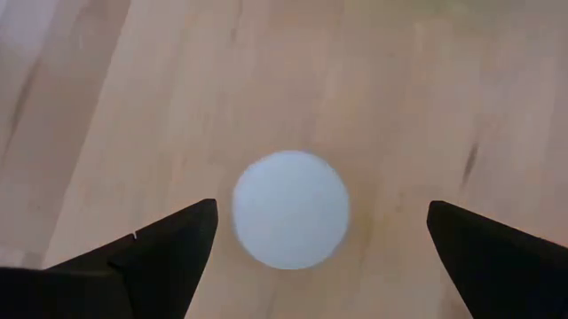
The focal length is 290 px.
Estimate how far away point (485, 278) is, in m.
0.074
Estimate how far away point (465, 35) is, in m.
0.186
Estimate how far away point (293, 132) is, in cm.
18.0
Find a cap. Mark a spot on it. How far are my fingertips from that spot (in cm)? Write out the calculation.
Where the fingertips would meet: at (313, 212), depth ≈ 11.0 cm
Cap: at (291, 210), depth ≈ 10.9 cm
Ahead = object depth − fingertip depth = 10.9 − 11.0 = -0.1 cm
Right of the fingertips ≈ -0.8 cm
Down from the fingertips ≈ -0.1 cm
Distance = √(ahead² + right² + down²) = √((-0.1)² + (-0.8)² + (-0.1)²) = 0.8 cm
